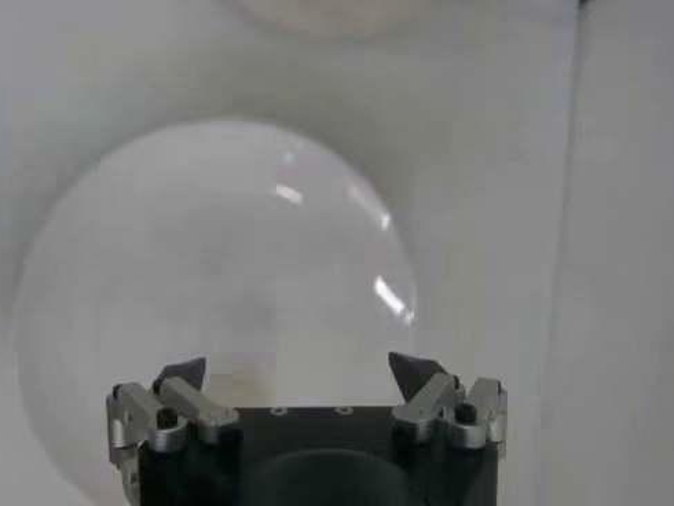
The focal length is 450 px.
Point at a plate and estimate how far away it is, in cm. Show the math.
Location: (220, 260)
Edge pixels: (18, 358), (394, 225)
Apparent span = sqrt((394 - 18)^2 + (358 - 225)^2) = 399 px
Physical span ≈ 30.0 cm
Depth = focal length * physical span / apparent span = 450 * 30.0 / 399 = 33.8 cm
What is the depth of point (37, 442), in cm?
31.9
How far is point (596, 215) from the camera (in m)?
0.446
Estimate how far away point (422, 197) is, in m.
0.423
